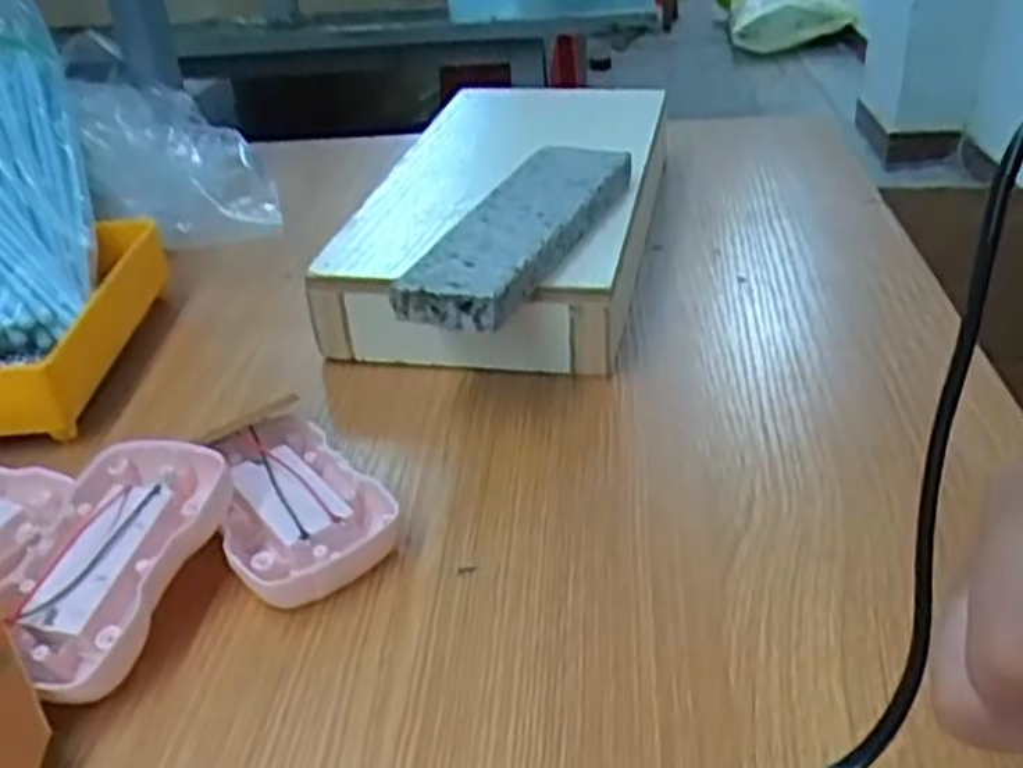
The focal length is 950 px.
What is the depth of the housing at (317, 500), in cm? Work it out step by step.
Edges: (289, 413), (289, 609)
True size: about 6.9 cm
Size in the image = 609 - 413 = 196 px
Depth = focal length * true size / size in the image = 950 * 6.9 / 196 = 33.4 cm
